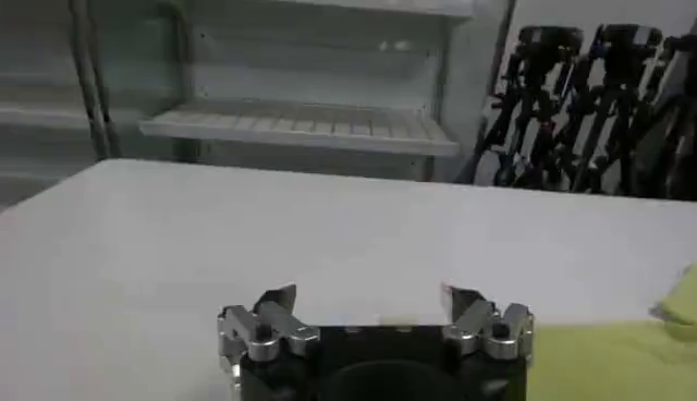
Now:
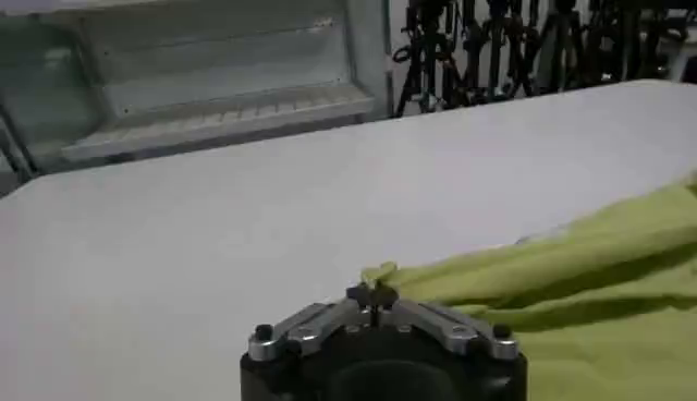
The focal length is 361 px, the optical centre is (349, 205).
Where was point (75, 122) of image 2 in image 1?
[156, 96]
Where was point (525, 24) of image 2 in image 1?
[640, 99]
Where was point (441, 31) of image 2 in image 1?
[546, 88]
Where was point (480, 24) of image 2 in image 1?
[590, 89]
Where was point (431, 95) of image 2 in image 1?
[517, 152]
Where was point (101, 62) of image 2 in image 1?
[196, 43]
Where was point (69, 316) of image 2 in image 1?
[83, 383]
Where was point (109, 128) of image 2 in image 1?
[186, 108]
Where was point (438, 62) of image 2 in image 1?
[534, 121]
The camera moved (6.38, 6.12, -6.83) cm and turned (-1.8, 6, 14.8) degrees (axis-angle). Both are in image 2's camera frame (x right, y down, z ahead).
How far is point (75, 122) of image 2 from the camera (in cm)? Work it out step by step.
In image 1: (156, 96)
Lens distortion: small
With the camera's turn undone = (156, 96) rotated by (1.8, -6, -14.8) degrees = (77, 138)
Parallax in y = 138 - 122 = 16 px
Pixels from centre = 138 - 205 = -67 px
Depth = (focal length * move down - pixels from centre * move ahead) / parallax = (361 * 6.12 - (-67) * (-6.83)) / 16 = (2209.32 - 457.61) / 16 = 1751.71 / 16 = 109.5 cm
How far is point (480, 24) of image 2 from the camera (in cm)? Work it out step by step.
In image 1: (590, 89)
Lens distortion: small
With the camera's turn undone = (590, 89) rotated by (1.8, -6, -14.8) degrees = (505, 33)
Parallax in x = 505 - 480 = 25 px
Pixels from centre = 505 - 349 = 156 px
Depth = (focal length * move right - pixels from centre * move ahead) / parallax = (361 * 6.38 - 156 * (-6.83)) / 25 = (2303.18 - (-1065.48)) / 25 = 3368.66 / 25 = 134.7 cm
